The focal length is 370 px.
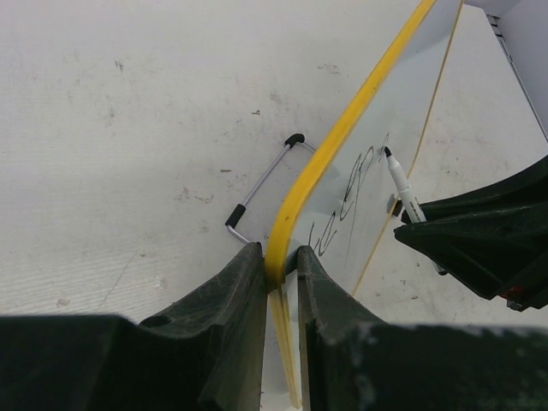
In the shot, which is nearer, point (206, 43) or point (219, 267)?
point (219, 267)

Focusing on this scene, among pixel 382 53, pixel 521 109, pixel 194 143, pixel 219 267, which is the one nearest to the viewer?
pixel 219 267

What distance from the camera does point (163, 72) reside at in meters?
0.418

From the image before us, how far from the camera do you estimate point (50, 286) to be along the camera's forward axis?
30.5cm

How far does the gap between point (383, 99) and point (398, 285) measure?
1.062 ft

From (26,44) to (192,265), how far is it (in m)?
0.264

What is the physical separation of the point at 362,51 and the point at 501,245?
443mm

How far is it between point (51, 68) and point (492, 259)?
0.420 m

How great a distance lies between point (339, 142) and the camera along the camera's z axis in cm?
14.0

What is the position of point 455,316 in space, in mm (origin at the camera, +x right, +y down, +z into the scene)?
(238, 145, 469)

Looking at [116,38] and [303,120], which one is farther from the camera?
[303,120]

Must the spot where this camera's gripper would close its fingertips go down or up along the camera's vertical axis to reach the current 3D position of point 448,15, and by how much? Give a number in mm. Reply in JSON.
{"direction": "up", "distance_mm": 142}

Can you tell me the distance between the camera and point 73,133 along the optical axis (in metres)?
0.355

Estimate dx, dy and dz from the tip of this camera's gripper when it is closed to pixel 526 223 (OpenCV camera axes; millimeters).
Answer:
(145, -9, 59)

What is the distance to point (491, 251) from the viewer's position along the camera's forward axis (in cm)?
23.8

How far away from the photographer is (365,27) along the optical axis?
60.4cm

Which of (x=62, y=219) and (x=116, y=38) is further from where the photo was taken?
(x=116, y=38)

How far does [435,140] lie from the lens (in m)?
0.578

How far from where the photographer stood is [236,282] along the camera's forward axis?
0.099m

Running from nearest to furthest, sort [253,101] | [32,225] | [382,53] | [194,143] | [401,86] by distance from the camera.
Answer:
[401,86], [32,225], [194,143], [253,101], [382,53]

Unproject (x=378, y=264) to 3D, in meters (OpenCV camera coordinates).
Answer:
(0.129, 0.072, 0.448)

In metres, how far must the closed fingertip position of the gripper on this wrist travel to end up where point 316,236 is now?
0.021

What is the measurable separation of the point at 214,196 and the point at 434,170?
0.349m

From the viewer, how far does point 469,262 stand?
0.253 m

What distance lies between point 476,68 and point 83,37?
2.251 feet

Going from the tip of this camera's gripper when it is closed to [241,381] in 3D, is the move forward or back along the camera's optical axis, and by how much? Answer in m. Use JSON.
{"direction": "back", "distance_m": 0.067}

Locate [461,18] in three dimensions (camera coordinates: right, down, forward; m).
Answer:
(0.397, -0.395, 0.760)
